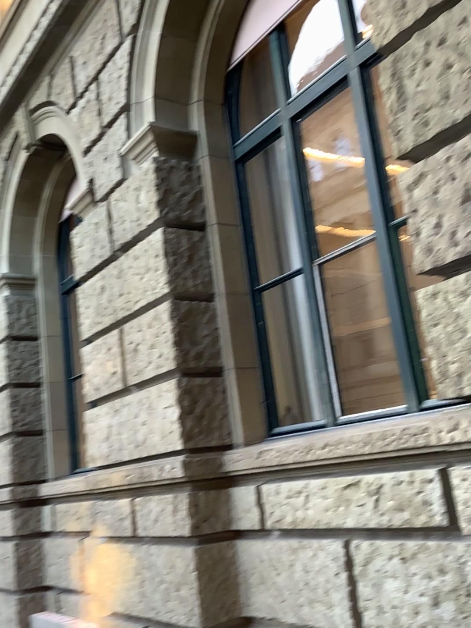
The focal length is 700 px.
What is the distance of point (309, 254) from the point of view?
4299mm

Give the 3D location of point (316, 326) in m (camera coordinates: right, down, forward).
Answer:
(0.49, 0.08, 4.23)

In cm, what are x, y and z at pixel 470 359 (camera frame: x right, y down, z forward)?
(85, 16, 255)

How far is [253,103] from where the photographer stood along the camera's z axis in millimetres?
4998

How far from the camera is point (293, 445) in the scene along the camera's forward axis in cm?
379

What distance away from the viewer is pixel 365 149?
12.7 ft

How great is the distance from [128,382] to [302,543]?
1642 mm

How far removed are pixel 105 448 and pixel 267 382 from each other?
126 centimetres

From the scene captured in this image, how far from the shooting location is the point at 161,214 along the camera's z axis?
465cm

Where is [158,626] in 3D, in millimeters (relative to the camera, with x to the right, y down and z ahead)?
(-489, 1976, 4415)

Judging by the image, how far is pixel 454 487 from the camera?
9.20 feet

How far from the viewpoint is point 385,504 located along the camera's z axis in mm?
3333

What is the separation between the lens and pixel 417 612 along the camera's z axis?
309cm

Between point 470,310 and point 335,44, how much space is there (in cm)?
229

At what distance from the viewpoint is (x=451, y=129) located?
2.70m

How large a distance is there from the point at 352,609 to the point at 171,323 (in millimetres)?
1969

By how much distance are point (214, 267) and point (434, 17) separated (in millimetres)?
2321

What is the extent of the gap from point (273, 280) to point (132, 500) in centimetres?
175
